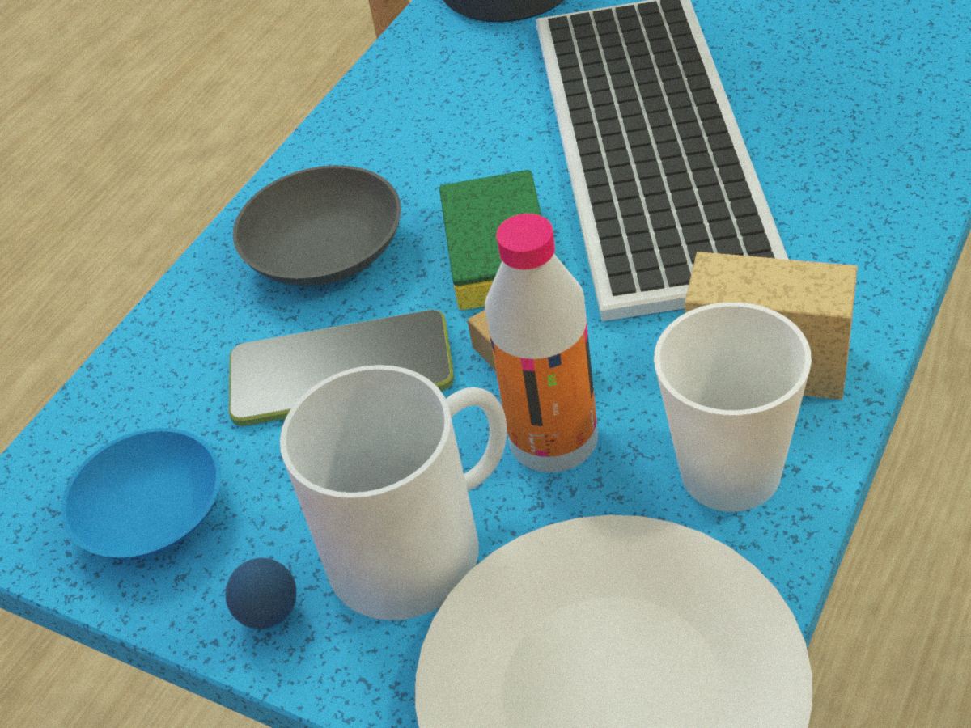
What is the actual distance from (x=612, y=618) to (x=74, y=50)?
7.694ft

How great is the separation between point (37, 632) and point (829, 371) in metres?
1.292

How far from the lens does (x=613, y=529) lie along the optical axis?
754mm

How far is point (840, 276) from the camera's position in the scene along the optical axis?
2.596 ft

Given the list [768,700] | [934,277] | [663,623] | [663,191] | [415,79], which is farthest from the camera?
[415,79]

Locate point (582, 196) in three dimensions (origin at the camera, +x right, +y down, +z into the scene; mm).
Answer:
(70, -121, 962)

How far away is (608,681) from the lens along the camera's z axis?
0.705m

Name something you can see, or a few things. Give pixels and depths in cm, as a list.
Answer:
- bowl [141, 493]: 83.6 cm
- mug [406, 520]: 69.1 cm

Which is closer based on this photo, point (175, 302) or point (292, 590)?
point (292, 590)

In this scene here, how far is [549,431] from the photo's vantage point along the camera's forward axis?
0.783 m

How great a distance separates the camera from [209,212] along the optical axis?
2322mm

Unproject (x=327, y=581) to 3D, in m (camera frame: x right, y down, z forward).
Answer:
(-0.092, 0.127, 0.777)

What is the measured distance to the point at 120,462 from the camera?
2.770 ft

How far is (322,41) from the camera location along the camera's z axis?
264.8cm

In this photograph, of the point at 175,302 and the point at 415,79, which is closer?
the point at 175,302

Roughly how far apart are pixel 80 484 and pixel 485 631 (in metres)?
0.279

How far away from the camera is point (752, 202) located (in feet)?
3.050

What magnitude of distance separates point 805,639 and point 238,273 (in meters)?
0.484
